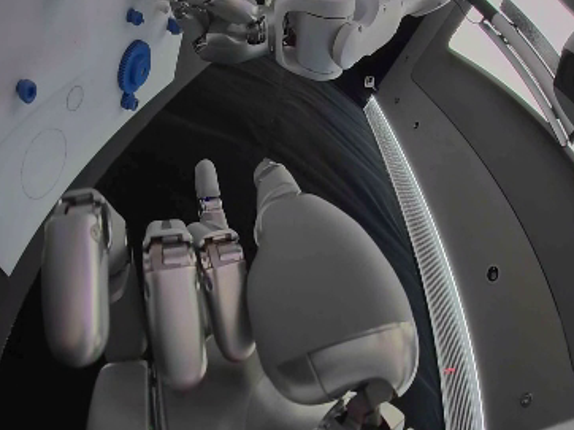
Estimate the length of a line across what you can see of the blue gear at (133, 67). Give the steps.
Real size ≈ 5.1 cm
Edge pixels: (133, 42), (133, 91)
Size in the image = 91 - 42 = 49 px
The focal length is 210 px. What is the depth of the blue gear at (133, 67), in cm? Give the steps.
Distance from the camera = focal length × real size / size in the image = 210 × 5.1 / 49 = 21.9 cm
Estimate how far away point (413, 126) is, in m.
1.955
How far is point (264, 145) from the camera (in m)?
1.128
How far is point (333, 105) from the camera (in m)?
2.225
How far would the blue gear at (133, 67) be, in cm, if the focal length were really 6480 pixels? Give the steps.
Distance from the camera = focal length × real size / size in the image = 6480 × 5.1 / 49 = 674.4 cm
